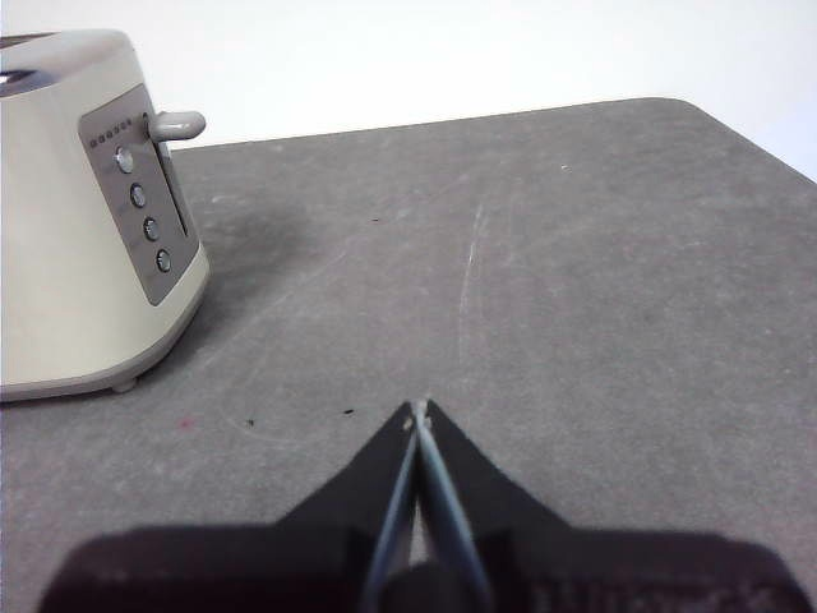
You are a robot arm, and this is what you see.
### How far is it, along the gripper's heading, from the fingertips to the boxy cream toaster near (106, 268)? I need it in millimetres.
187 millimetres along the approach axis.

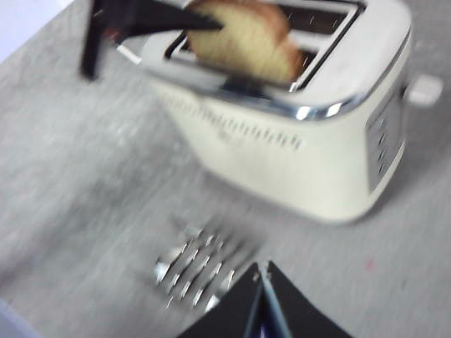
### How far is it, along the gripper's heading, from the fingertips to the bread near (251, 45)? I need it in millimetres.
212 millimetres along the approach axis.

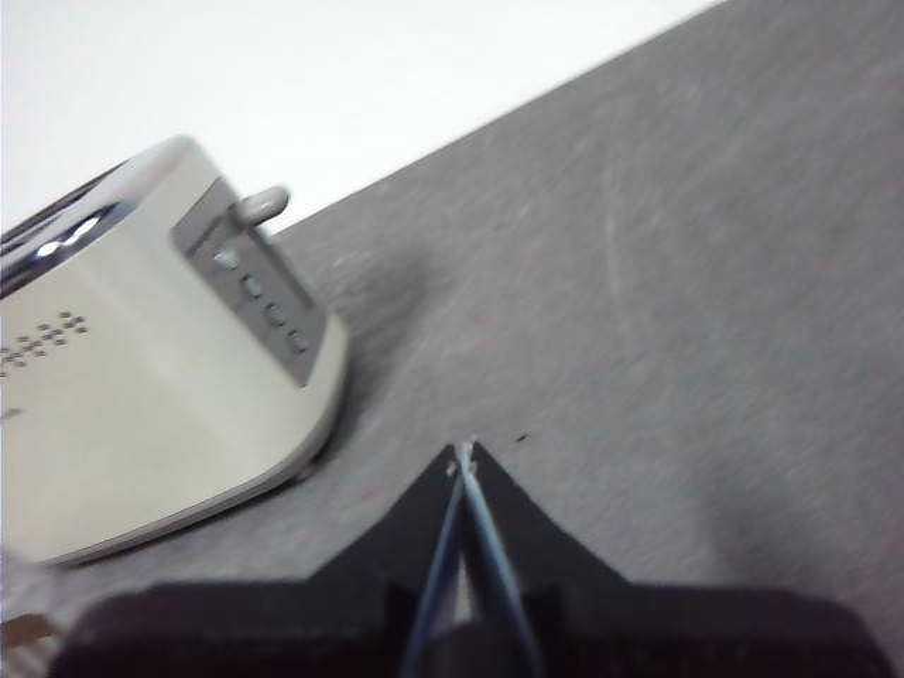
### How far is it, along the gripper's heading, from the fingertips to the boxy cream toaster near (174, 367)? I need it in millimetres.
185 millimetres along the approach axis.

